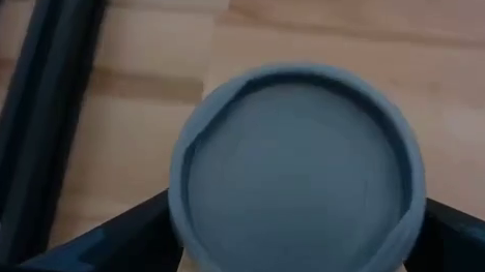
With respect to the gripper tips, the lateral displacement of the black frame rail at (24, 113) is 4 inches left.
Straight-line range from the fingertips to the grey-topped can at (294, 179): 1 inch.
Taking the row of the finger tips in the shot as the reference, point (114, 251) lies below it.
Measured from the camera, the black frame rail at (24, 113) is 6 inches away.
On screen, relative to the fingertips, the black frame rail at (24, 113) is higher.
